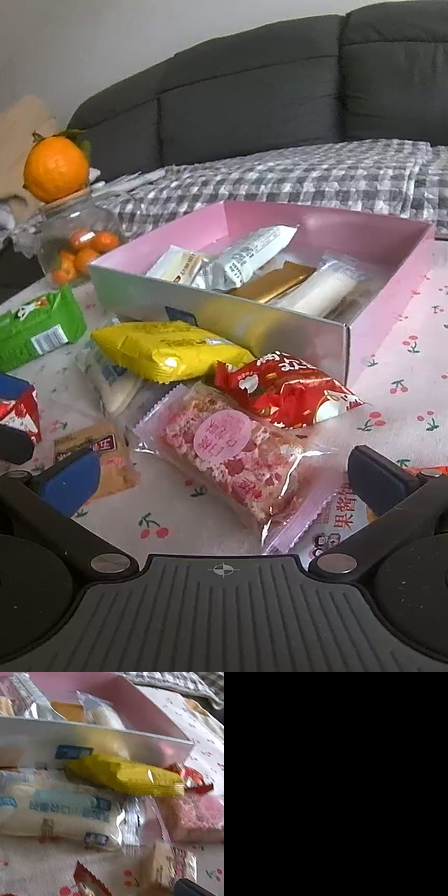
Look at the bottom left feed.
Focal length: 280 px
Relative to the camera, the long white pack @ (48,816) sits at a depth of 0.185 m.
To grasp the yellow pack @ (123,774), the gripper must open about 0.022 m.
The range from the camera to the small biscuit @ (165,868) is 0.172 m.
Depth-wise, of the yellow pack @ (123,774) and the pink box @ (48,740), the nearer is the yellow pack.
